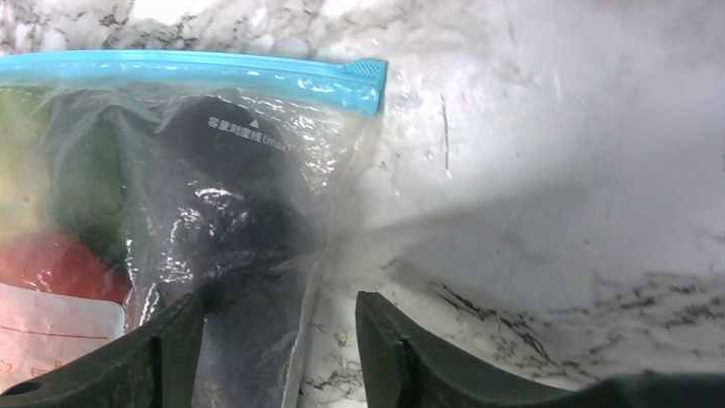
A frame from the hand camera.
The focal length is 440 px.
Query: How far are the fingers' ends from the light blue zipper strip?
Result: about 0.073 m
